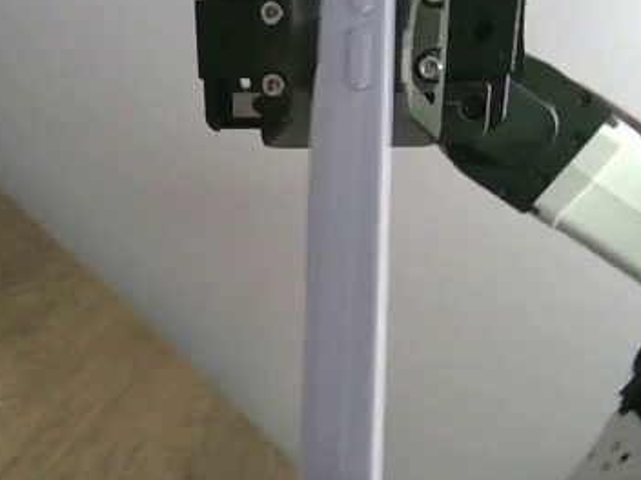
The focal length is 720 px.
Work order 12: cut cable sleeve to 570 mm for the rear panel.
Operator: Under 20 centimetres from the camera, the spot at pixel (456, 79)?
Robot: no
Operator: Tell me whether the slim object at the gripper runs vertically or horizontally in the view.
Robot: Vertically
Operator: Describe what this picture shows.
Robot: A slim lavender object that looks like a phone in a case is seen edge-on at a black gripper, with a pale surface and a brown wood-like area behind it.
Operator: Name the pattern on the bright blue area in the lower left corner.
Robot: That area is brown, with a wood-like look, not blue.
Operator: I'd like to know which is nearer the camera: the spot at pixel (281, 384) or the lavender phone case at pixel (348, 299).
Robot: the lavender phone case at pixel (348, 299)
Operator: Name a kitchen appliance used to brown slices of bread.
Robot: A toaster
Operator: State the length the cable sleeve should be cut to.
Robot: The cable sleeve should be cut to 570 mm.
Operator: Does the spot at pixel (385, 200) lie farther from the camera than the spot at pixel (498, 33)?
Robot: no
